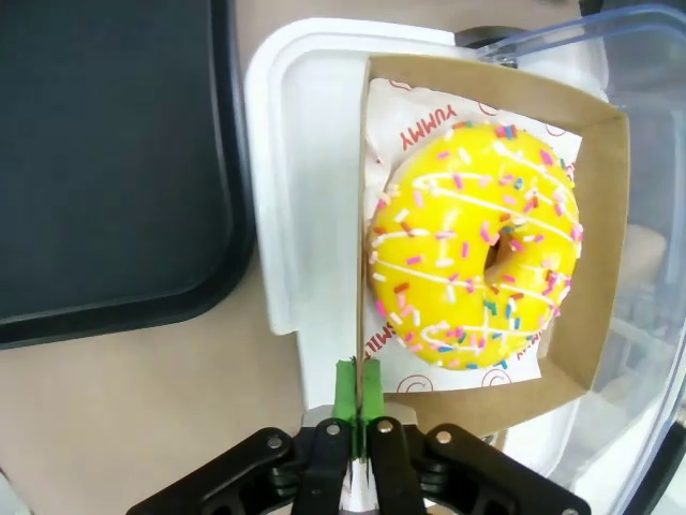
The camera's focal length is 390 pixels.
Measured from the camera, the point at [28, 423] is 8.2 inches away.
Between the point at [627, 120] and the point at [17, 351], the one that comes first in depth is the point at [627, 120].
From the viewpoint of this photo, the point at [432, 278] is 4.5 inches away.
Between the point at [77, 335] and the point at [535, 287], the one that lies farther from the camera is the point at [77, 335].
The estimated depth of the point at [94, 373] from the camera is 8.6 inches.
